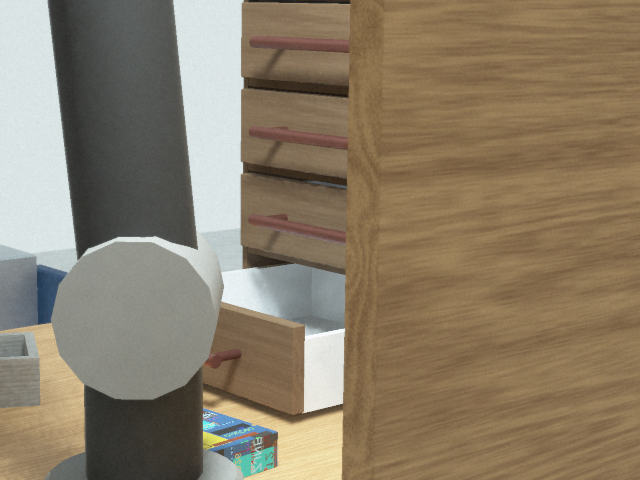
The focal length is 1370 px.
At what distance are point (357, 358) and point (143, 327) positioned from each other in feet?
0.767

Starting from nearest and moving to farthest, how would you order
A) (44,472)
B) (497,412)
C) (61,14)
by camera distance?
(497,412) < (61,14) < (44,472)

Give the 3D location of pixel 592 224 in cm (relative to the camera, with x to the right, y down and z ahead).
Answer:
(12.8, -0.7, 64.3)

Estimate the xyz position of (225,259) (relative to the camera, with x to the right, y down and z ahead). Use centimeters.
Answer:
(-42.0, 8.7, 609.4)

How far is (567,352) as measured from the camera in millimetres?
644

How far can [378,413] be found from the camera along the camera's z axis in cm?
56.6

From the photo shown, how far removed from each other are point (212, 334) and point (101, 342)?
0.063 m

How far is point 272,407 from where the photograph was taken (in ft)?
3.500

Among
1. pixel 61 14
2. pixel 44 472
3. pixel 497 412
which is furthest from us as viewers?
pixel 44 472

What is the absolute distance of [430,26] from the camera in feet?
1.819

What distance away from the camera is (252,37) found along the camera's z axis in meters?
1.218

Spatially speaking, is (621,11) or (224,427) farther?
(224,427)

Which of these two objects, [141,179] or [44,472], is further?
[44,472]

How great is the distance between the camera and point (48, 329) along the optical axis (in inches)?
52.99

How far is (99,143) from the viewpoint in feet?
2.531

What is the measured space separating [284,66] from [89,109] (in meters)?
0.489

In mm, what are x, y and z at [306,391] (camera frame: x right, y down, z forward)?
(-10, 117, 1059)

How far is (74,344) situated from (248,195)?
21.29 inches

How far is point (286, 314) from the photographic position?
1.356 meters

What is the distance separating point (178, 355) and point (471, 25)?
29.5 centimetres

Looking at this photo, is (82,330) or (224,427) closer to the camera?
(82,330)

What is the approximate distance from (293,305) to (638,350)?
70.4 cm

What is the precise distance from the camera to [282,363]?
1.052 m
